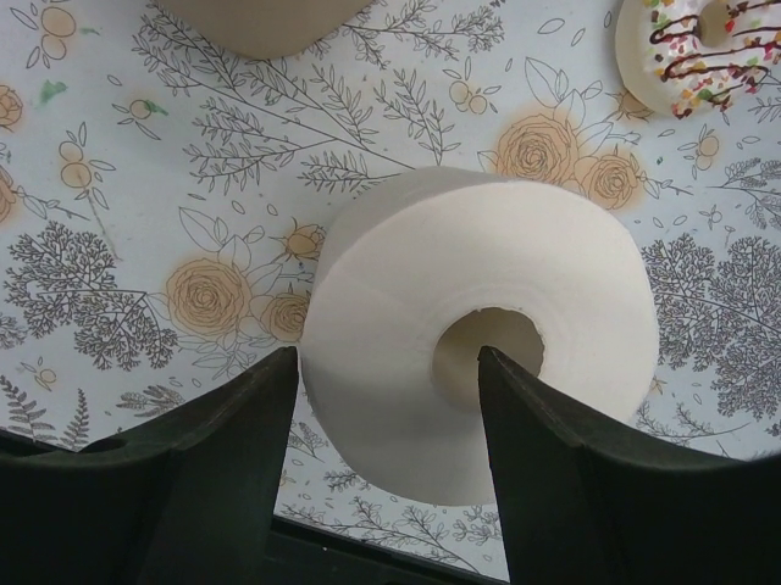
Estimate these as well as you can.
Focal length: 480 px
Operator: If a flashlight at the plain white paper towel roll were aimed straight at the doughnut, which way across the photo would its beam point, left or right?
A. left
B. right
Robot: B.
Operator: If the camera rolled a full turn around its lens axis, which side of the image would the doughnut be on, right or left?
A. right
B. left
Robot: A.
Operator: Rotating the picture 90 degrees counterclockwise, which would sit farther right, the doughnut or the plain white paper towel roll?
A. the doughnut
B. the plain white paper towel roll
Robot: B.
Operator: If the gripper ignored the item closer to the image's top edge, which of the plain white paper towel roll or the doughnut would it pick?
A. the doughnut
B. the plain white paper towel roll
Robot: B.
